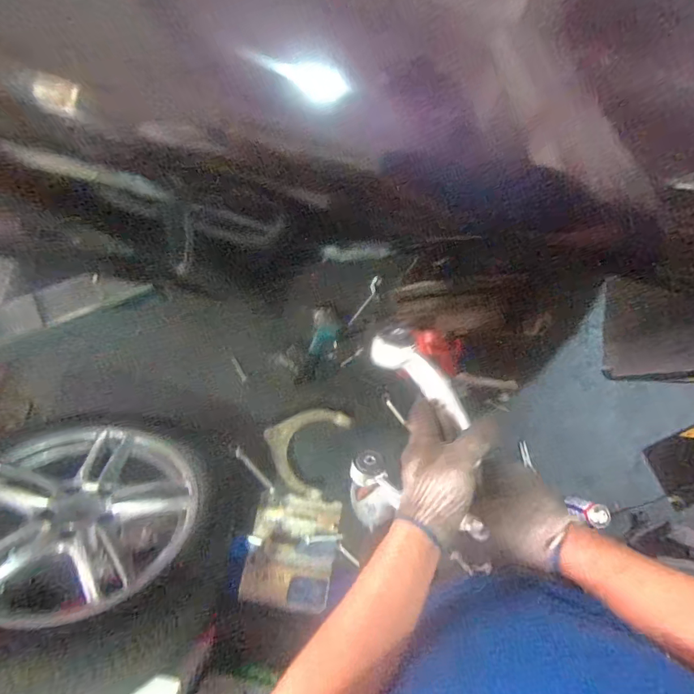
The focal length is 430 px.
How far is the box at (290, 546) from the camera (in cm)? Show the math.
Edge pixels: (304, 495), (279, 609)
Physical size parallel to the image plane ≈ 38.8 cm
Apparent size = √((304 - 279)² + (609 - 495)²) = 117 px
Depth = focal length × physical size / apparent size = 430 × 38.8 / 117 = 142.6 cm
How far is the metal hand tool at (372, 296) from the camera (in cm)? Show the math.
Edge pixels: (378, 275), (351, 326)
Physical size parallel to the image plane ≈ 20.0 cm
Apparent size = √((378 - 351)² + (326 - 275)²) = 58 px
Depth = focal length × physical size / apparent size = 430 × 20.0 / 58 = 148.3 cm
